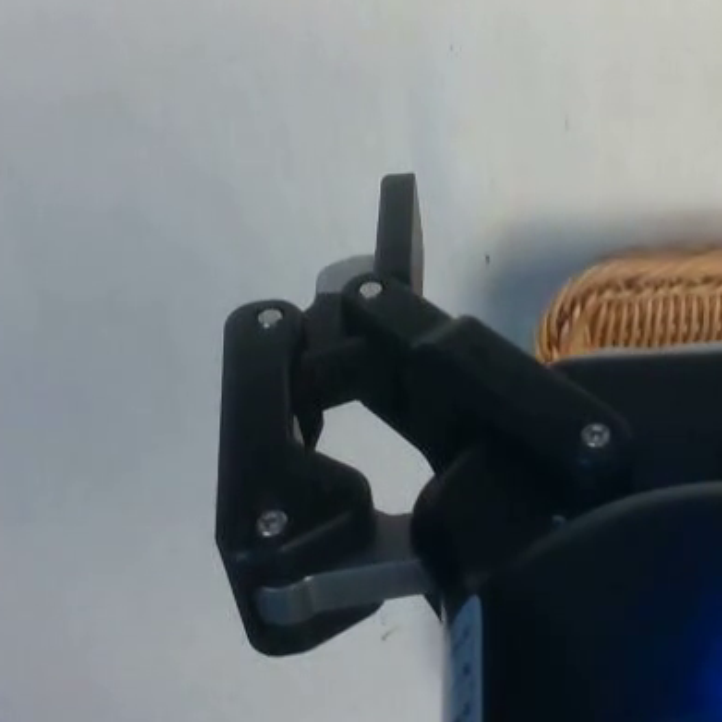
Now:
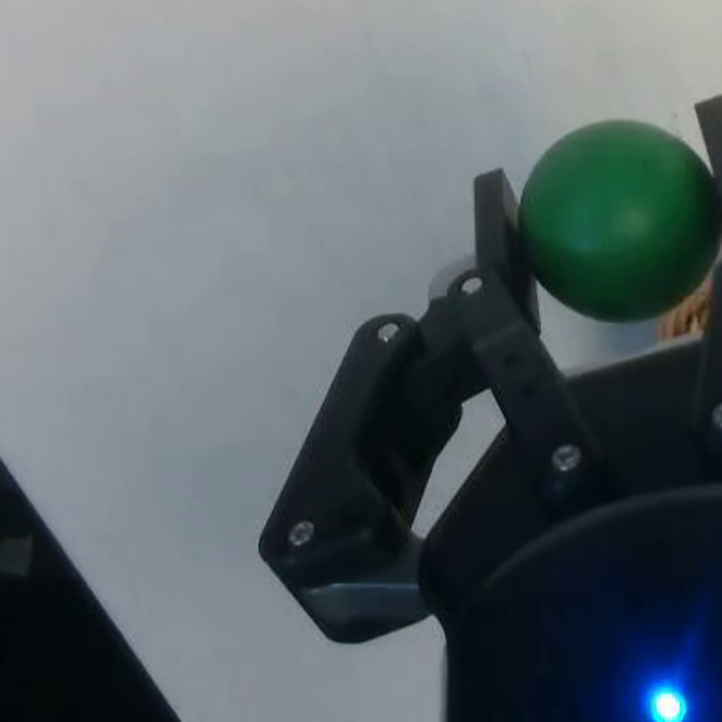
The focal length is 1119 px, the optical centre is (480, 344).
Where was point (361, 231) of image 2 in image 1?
[265, 194]
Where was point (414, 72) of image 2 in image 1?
[347, 54]
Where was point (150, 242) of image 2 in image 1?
[45, 180]
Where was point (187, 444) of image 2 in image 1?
[39, 387]
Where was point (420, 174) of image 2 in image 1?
[333, 148]
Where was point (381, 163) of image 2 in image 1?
[298, 132]
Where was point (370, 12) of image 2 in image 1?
out of view
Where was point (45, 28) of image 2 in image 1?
out of view
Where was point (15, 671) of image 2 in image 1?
out of view
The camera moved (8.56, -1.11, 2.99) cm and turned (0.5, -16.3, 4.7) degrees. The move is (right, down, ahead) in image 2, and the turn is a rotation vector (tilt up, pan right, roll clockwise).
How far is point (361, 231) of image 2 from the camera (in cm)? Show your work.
Match in image 1: (265, 194)
Lens distortion: small
Without the rotation = (265, 194) rotated by (-0.5, 16.3, -4.7) degrees = (575, 211)
Shift in x = 575 - 361 = 214 px
Pixels from centre = 575 - 480 = 95 px
Depth = (focal length × move right - pixels from centre × move ahead) / shift = (1119 × 8.56 - 95 × 2.99) / 214 = (9578.64 - 284.05) / 214 = 9294.59 / 214 = 43.4 cm
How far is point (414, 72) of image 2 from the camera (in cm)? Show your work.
Match in image 1: (347, 54)
Lens distortion: small
Without the rotation = (347, 54) rotated by (-0.5, 16.3, -4.7) degrees = (644, 62)
Shift in x = 644 - 414 = 230 px
Pixels from centre = 644 - 480 = 164 px
Depth = (focal length × move right - pixels from centre × move ahead) / shift = (1119 × 8.56 - 164 × 2.99) / 230 = (9578.64 - 490.36) / 230 = 9088.28 / 230 = 39.5 cm
